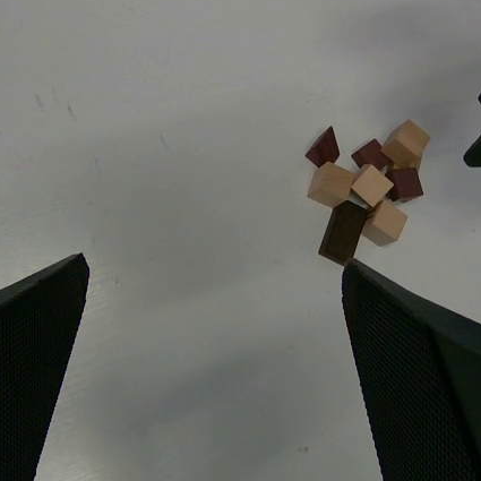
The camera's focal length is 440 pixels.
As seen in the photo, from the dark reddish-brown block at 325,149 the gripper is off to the left.
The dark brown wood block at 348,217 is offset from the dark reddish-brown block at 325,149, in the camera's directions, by 0.019 metres right, 0.067 metres down and 0.012 metres back.
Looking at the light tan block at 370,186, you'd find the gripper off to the left in this shot.
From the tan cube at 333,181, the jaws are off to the left as seen in the photo.
